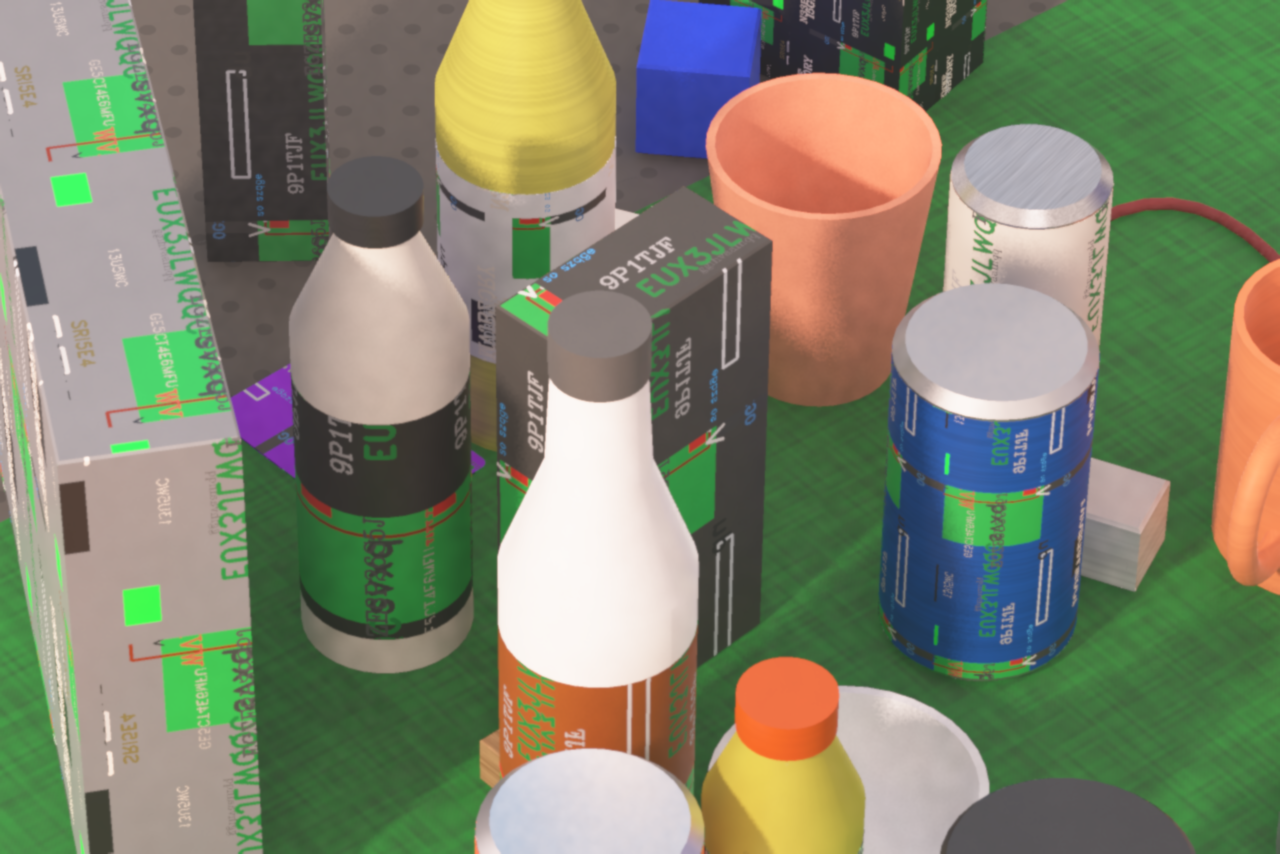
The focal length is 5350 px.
* **the spot at (910, 245) distance from viewpoint:** 1.82 m
* **depth of the bottle seen at (382, 432):** 1.69 m
* **the block seen at (692, 72) camera range:** 1.94 m
* **the can seen at (986, 480) distance from viewpoint:** 1.69 m
* **dist the block seen at (692, 72) to the bottle seen at (382, 432):** 0.30 m
* **the cup seen at (829, 221) distance from viewpoint:** 1.79 m
* **depth reading for the spot at (434, 490):** 1.71 m
* **depth diff the spot at (1118, 265) - the spot at (67, 117):** 0.28 m
